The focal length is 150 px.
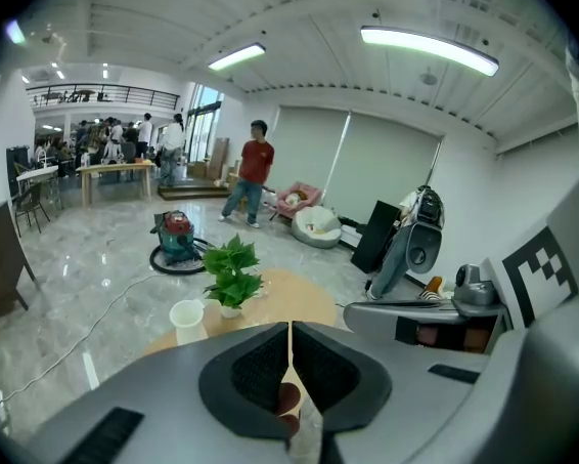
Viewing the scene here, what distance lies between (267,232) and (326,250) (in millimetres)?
1044

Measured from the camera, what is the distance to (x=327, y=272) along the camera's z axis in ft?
6.393

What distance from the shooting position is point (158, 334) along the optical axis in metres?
0.690

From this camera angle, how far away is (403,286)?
7.049 ft

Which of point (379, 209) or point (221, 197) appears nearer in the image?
point (379, 209)

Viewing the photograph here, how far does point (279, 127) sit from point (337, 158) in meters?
1.654

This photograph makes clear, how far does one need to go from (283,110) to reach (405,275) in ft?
14.660

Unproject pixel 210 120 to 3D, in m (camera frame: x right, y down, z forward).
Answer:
(-2.905, -4.183, 4.777)

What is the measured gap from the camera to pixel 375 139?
8.157 feet

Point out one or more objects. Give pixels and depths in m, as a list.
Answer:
- vase [185,321]: 0.314 m

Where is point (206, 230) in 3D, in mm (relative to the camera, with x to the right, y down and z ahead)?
(-1184, -27, 2059)

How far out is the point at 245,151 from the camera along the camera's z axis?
2.179m

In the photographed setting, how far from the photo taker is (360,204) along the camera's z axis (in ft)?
9.319

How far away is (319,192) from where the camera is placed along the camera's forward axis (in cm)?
306.9

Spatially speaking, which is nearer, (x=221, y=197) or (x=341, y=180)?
(x=341, y=180)

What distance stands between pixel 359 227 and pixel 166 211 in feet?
11.381

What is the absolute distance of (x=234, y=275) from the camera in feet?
1.701

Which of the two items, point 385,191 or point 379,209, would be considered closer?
point 379,209
